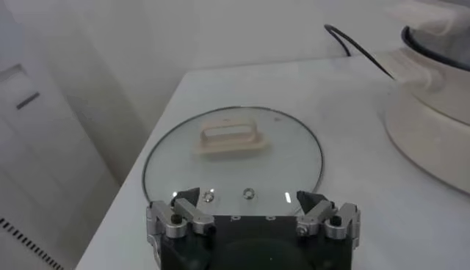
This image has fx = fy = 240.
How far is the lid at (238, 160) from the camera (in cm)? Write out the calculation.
True size ≈ 28.1 cm
Edge pixels: (147, 159), (323, 162)
Size in the image = √((323 − 147)² + (162 − 159)²) = 176 px
Distance from the camera = focal length × true size / size in the image = 240 × 28.1 / 176 = 38.3 cm
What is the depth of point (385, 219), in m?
0.281
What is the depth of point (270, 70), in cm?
63.3
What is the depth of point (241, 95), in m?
0.547
